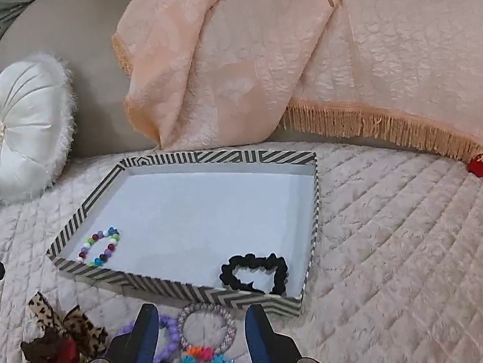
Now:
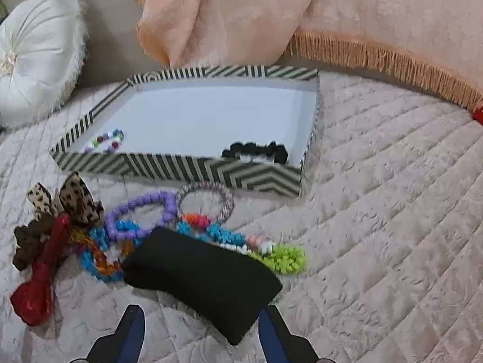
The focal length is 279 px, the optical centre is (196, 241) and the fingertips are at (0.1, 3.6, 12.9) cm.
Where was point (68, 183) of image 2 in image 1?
[71, 316]
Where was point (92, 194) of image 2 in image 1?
[94, 315]
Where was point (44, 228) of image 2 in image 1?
[51, 353]
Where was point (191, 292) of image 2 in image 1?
out of view
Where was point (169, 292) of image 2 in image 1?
out of view
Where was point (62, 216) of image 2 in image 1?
[67, 339]
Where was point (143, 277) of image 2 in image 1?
out of view
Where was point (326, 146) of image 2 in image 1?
[325, 249]
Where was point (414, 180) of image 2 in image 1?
[413, 276]
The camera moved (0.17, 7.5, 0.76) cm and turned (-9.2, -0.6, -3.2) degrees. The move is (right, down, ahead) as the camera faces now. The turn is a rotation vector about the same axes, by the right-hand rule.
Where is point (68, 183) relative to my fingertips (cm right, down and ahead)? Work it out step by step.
Same point in image 1: (71, 316)
Lens distortion: too large to triangulate
Estimated depth ≈ 22.5 cm
Right of the camera ≈ -11.4 cm
Down from the camera ≈ -5.2 cm
Offset = (right, down, depth) - fingertips = (-11.4, -5.2, 22.5) - (0.1, 3.6, 12.9) = (-11.5, -8.8, 9.6) cm
Between the fingers? no
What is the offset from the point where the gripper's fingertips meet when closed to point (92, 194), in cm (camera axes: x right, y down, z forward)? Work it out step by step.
Same point in image 1: (94, 315)
Lens distortion: too large to triangulate
Estimated depth ≈ 31.0 cm
Right of the camera ≈ -12.3 cm
Down from the camera ≈ -5.6 cm
Offset = (right, down, depth) - fingertips = (-12.3, -5.6, 31.0) - (0.1, 3.6, 12.9) = (-12.4, -9.2, 18.1) cm
Between the fingers? no
